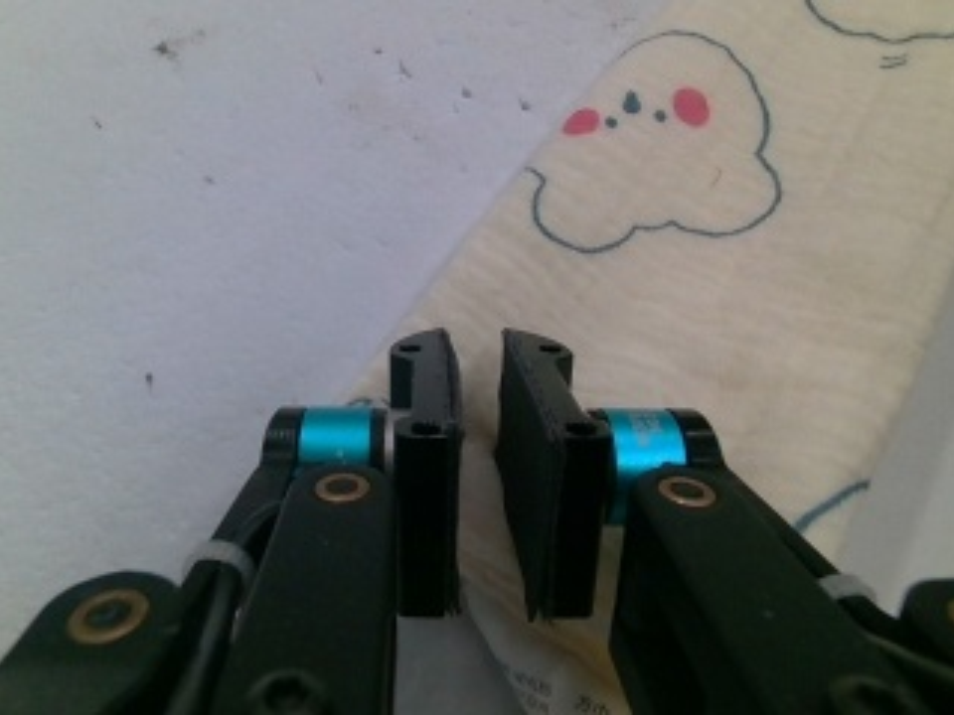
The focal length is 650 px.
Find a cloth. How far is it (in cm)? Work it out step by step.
Position in the image: (725, 230)
Opposite edges: (479, 224), (900, 407)
Span in pixels = sqrt((900 - 479)^2 + (407 - 224)^2) = 459 px
Physical span ≈ 8.8 cm
Distance = focal length * physical span / span in pixels = 650 * 8.8 / 459 = 12.5 cm
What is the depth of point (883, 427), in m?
0.121
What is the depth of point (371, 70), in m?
0.157
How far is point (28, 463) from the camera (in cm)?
11.3
